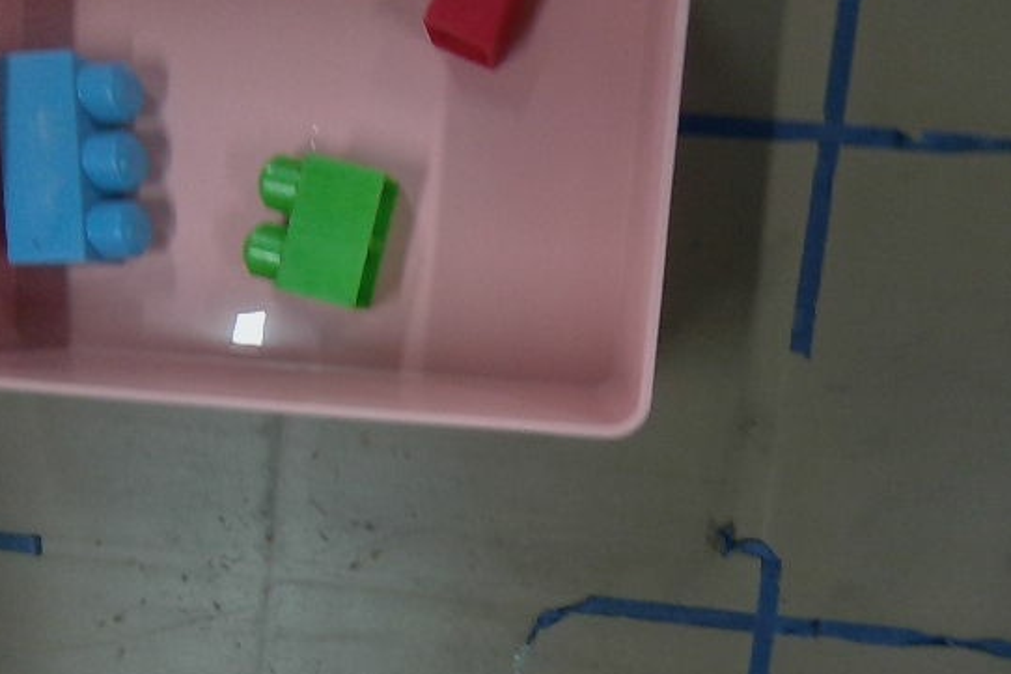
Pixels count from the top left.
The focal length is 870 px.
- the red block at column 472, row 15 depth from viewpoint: 37.7 cm
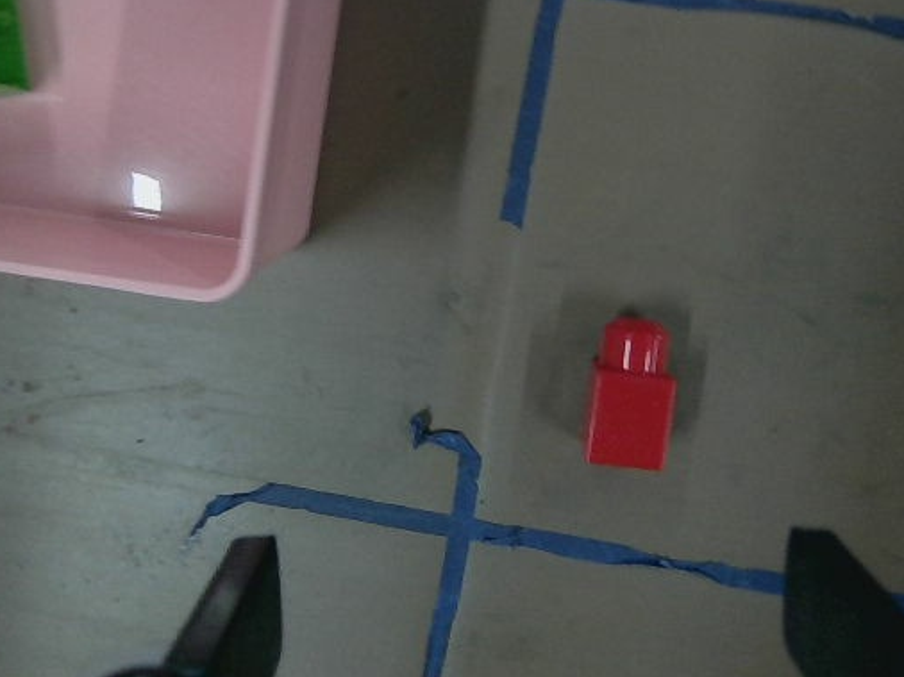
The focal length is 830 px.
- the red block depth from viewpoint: 32.3 cm
